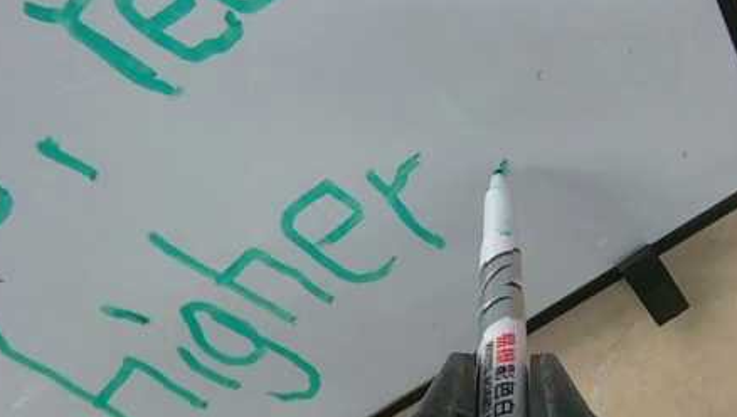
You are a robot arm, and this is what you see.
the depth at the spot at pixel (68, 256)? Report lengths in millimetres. Depth: 216 mm.
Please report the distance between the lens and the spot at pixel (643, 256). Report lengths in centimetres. 22.0 cm or so.
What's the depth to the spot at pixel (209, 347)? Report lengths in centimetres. 23.4 cm from the camera.
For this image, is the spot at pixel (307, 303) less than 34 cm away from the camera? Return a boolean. True
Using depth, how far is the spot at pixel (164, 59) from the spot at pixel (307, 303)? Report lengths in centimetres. 8.0 cm
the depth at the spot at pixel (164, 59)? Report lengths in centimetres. 18.9 cm.
